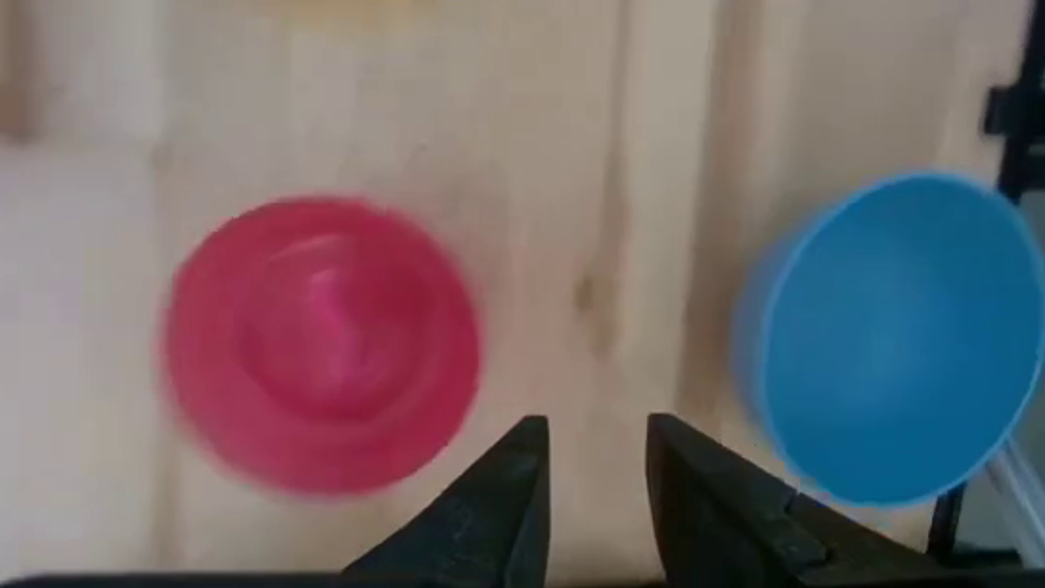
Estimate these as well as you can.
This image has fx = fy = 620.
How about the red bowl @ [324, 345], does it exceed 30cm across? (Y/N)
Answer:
N.
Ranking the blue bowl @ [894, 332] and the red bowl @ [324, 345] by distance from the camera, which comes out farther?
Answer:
The farther one is the blue bowl.
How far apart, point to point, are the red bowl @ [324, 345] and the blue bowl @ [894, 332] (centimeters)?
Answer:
They're about 31cm apart.
